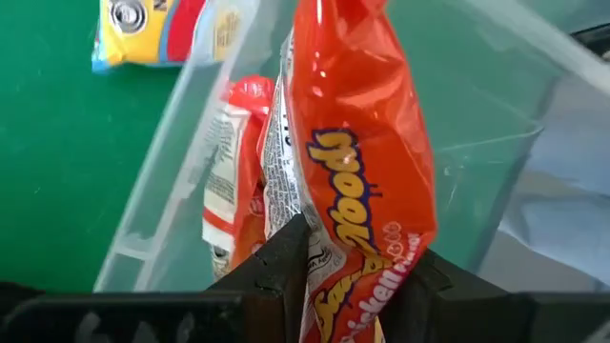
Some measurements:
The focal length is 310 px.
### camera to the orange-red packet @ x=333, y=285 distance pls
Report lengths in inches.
Its depth is about 3.1 in.

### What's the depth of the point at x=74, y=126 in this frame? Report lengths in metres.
Close to 0.212 m.

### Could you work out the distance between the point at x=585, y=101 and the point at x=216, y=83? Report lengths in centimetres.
About 39.3 cm, straight-line.

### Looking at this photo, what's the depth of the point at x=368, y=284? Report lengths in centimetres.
7.3 cm.

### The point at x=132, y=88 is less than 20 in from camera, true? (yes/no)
Yes

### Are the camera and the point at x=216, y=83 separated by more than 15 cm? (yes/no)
Yes

